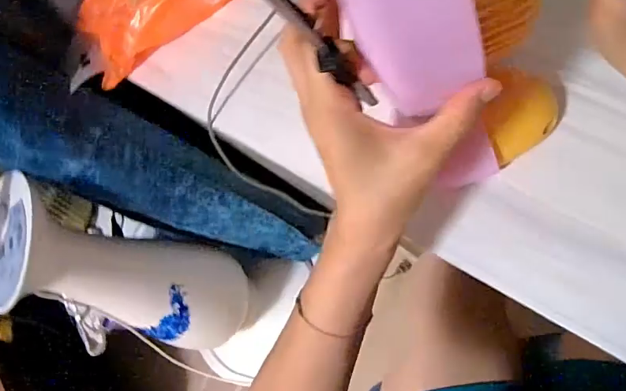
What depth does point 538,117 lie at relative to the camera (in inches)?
12.83

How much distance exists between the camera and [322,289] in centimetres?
29.5

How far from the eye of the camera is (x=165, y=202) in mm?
882

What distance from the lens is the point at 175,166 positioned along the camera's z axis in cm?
84.2

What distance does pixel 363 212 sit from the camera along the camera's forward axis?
0.859ft

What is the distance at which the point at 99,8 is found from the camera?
598 millimetres

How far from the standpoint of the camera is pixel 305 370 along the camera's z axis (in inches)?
12.52

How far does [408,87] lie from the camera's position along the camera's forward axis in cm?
22.1
